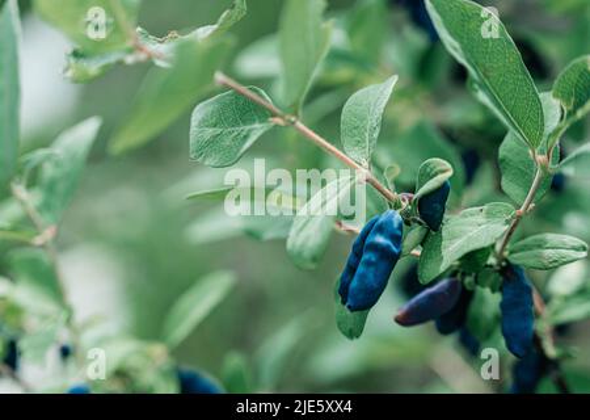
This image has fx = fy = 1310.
How far does the elongated blue fruit at <375, 263> extend at its longest? Tell me briefly.
Answer:
2 cm, roughly.
Could you figure out which of the green leaf at <171, 92> and the thin green stem at <53, 259> is farther away? Answer in a sentence.
Answer:
The thin green stem is deeper.
What depth does the camera see the elongated blue fruit at <375, 263> at? Tell me briefly.
Answer:
Roughly 27 cm.
